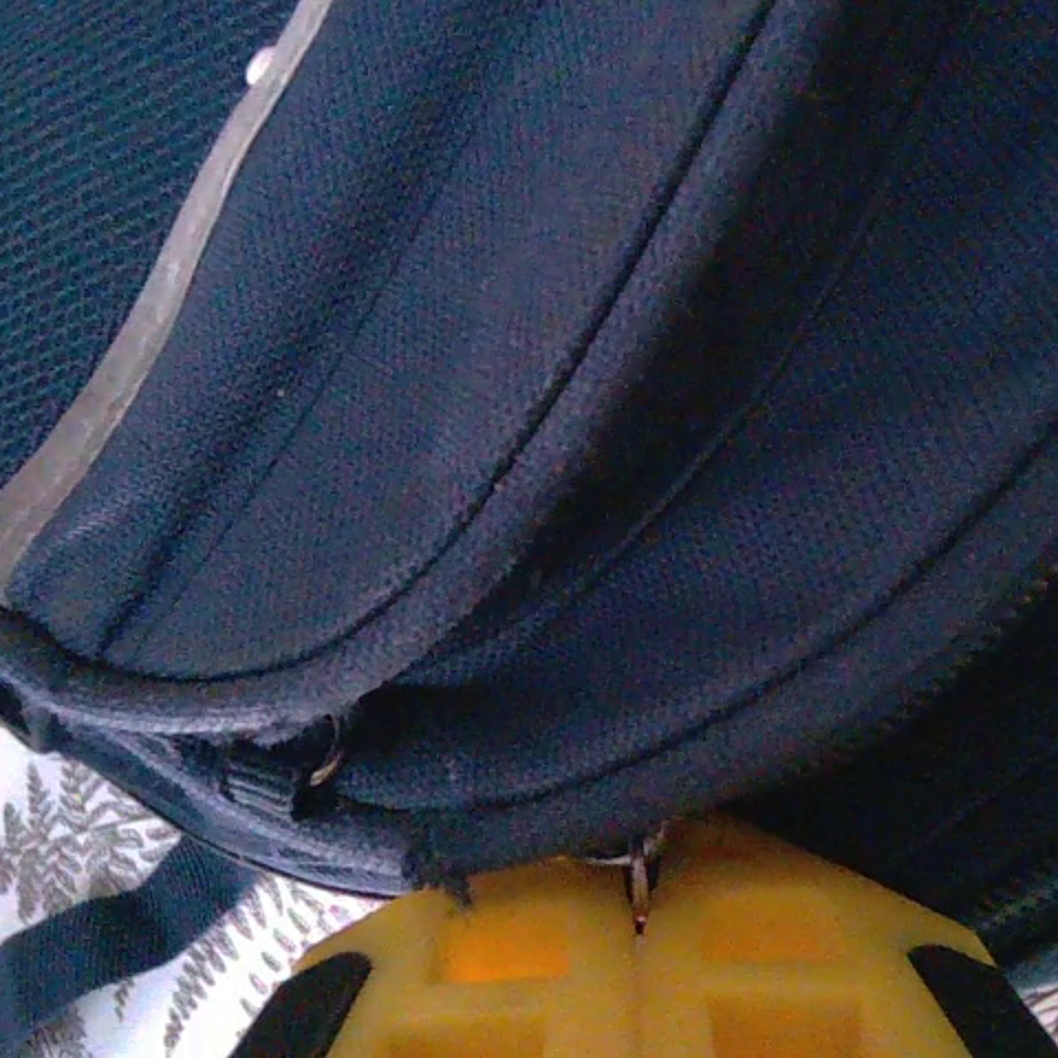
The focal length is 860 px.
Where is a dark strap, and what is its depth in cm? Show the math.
Location: (100, 942)
Endpoints: (59, 915), (102, 987)
Apparent size = √((102 − 59)² + (987 − 915)²) = 84 px
Physical size ≈ 1.8 cm
Depth = focal length × physical size ÷ apparent size = 860 × 1.8 ÷ 84 = 18.4 cm
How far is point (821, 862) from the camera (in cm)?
7.7
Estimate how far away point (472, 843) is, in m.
0.067
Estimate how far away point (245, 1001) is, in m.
0.172
